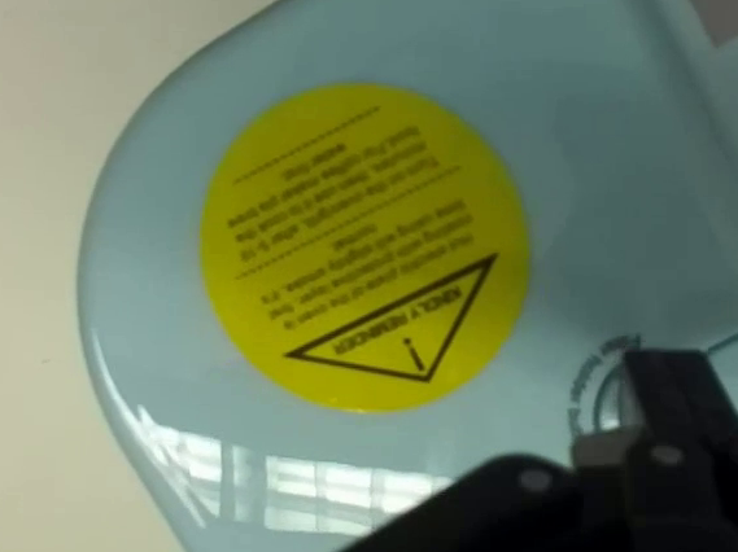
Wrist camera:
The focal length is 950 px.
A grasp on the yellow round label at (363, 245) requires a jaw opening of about 64 millimeters.
